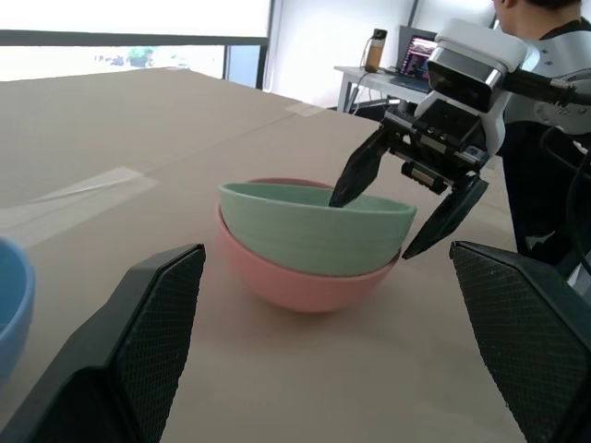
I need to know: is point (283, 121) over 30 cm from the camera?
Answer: Yes
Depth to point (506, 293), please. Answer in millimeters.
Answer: Depth: 76 mm.
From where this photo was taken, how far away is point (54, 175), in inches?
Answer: About 14.4 in from the camera.
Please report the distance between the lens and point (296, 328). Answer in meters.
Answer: 0.243 m or so.
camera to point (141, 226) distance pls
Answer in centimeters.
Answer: About 31.8 cm.
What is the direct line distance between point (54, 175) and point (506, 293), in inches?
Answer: That's roughly 16.3 in.
